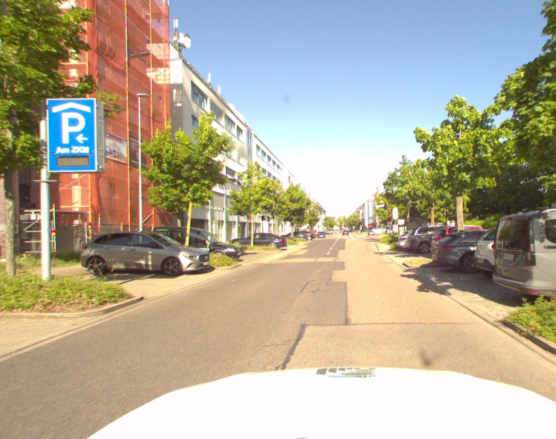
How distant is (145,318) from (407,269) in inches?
373

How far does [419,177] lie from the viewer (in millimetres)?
26524

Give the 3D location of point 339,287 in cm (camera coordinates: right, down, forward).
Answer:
(170, 179, 944)

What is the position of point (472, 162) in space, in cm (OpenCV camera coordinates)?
(760, -221, 1301)

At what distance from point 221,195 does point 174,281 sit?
122ft

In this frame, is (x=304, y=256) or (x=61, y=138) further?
(x=304, y=256)

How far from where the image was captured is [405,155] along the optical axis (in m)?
36.3

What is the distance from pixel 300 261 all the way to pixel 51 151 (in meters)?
10.2

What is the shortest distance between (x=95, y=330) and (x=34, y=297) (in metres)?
2.37

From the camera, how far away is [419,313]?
617 cm

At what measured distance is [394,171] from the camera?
36.1 m

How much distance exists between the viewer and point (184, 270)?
44.5 feet

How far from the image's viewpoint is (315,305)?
7180 millimetres

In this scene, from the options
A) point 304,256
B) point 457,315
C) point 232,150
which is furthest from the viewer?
point 304,256

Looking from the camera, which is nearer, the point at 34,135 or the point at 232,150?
the point at 34,135

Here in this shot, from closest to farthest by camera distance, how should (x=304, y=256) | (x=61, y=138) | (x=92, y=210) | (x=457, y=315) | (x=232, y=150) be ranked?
(x=457, y=315)
(x=61, y=138)
(x=232, y=150)
(x=304, y=256)
(x=92, y=210)

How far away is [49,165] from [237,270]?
764 cm

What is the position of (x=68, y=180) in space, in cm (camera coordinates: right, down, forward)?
(-1160, -213, 2330)

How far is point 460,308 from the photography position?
6413 mm

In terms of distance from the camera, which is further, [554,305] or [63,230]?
[63,230]

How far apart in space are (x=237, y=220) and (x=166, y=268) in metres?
41.4

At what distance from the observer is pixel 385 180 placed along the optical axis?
37408 mm

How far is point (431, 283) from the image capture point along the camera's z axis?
31.4 ft
